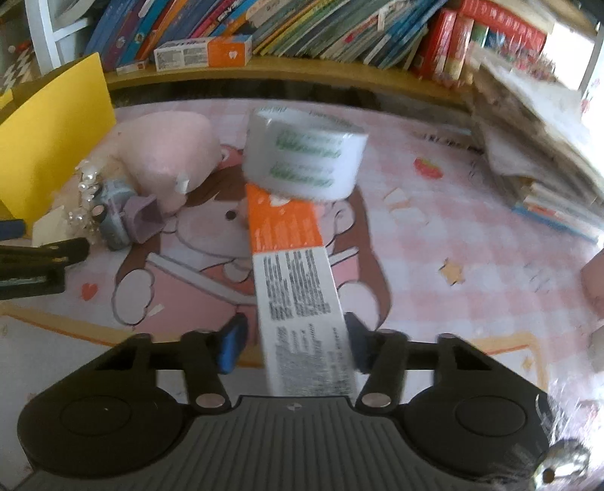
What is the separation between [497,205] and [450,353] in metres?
0.294

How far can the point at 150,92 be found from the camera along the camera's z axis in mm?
418

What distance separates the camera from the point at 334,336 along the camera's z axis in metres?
0.110

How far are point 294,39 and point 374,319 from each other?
414mm

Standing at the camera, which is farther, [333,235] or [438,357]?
[333,235]

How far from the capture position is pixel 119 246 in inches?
7.67

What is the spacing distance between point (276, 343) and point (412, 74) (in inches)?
19.24

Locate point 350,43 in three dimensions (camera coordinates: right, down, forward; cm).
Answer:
(9.2, -32.9, 35.1)

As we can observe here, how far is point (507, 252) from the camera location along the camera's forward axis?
0.752 feet

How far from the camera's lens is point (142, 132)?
189mm

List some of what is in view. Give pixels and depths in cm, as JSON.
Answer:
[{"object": "pink checked mat", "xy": [453, 245], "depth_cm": 22.9}, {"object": "orange-and-white toothpaste box", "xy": [290, 264], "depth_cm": 14.3}, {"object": "white tape roll", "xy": [305, 155], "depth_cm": 15.9}]

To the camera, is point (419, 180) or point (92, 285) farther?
point (419, 180)

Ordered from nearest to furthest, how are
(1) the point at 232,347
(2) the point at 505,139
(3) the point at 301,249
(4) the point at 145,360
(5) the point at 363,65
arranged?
(4) the point at 145,360 < (1) the point at 232,347 < (3) the point at 301,249 < (2) the point at 505,139 < (5) the point at 363,65

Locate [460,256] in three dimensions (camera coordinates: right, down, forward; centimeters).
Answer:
(15.2, 0.5, 22.2)

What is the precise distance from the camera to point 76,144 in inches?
9.72

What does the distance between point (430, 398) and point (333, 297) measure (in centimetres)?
7.1

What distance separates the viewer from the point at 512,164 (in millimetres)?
232

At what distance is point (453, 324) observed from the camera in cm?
18.5
